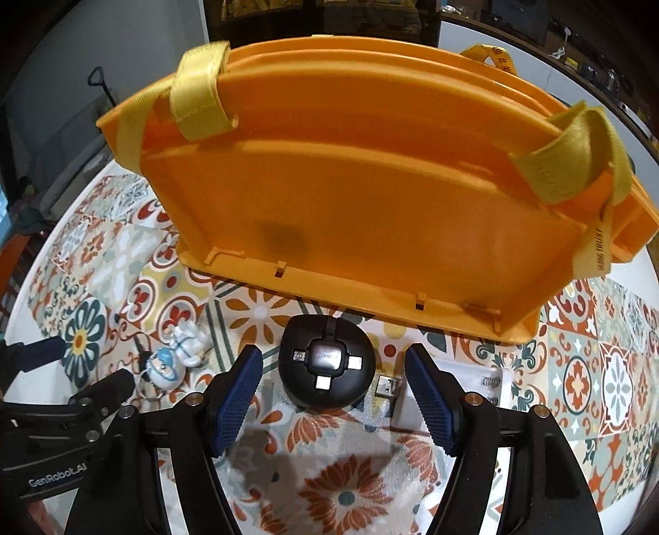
### Along the viewing direction, how far away is the spot at pixel column 123, row 363? In meters, please. Format: JSON
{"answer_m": 0.148}

### Which sits further from the lens, the spot at pixel column 283, row 245 or the bin seen at column 350, row 198? Format: JSON
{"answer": "spot at pixel column 283, row 245"}

### Tell me how far into the scene the black puck seen at column 326, row 367 sits, measured from the camera. In meters, please. Format: JSON
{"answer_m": 0.127}

### So how far is the black puck seen at column 326, row 367 from the bin seen at column 350, row 198? In meters, please. Format: JSON
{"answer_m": 0.084}

### How far away does the spot at pixel column 257, row 359 sit from the point where this was shot? In meters, please. Format: JSON
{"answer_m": 0.107}

### Depth estimate for the spot at pixel column 326, row 292, please. In meters, please. Format: JSON
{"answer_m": 0.162}

### At what distance from the camera does the spot at pixel column 449, row 333 appear? In meters, please. Format: JSON
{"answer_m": 0.162}

### camera to the spot at pixel column 143, row 318 distance pls
In meters, please. Format: JSON
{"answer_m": 0.169}

